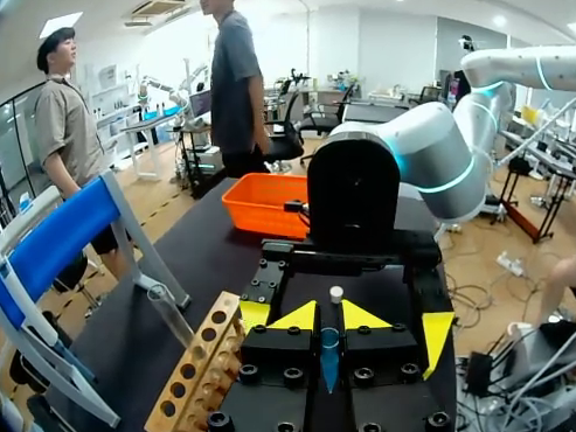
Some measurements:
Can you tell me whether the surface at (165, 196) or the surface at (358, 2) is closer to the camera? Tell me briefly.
The surface at (165, 196).
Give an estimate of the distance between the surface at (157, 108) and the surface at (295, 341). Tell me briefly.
Roughly 374 cm.
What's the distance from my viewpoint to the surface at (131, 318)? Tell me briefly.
Close to 40 cm.
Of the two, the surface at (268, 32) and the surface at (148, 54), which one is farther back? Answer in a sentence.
It's the surface at (268, 32).
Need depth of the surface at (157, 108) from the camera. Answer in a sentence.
Its depth is about 292 cm.
